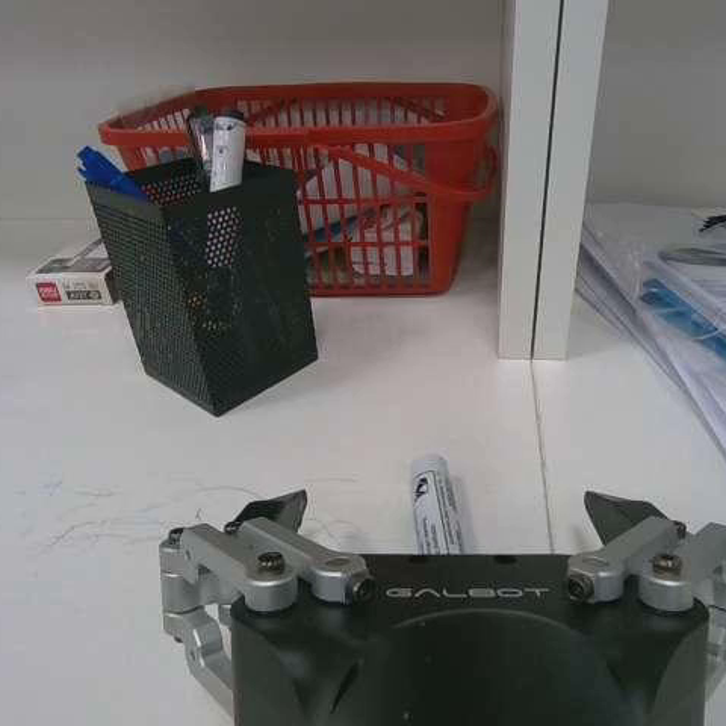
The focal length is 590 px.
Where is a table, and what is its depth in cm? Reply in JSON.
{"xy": [124, 484], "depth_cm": 26.3}
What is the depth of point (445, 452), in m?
0.276
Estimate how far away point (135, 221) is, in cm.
26.6
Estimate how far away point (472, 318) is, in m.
0.383
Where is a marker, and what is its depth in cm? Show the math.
Location: (433, 513)
Edge pixels: (414, 508), (460, 503)
Size in the image = √((460 − 414)² + (508 − 503)²) = 46 px
Actual size ≈ 1.9 cm
Depth = focal length × actual size ÷ size in the image = 590 × 1.9 ÷ 46 = 24.4 cm
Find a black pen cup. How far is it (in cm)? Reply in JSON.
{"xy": [221, 289], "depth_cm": 28.3}
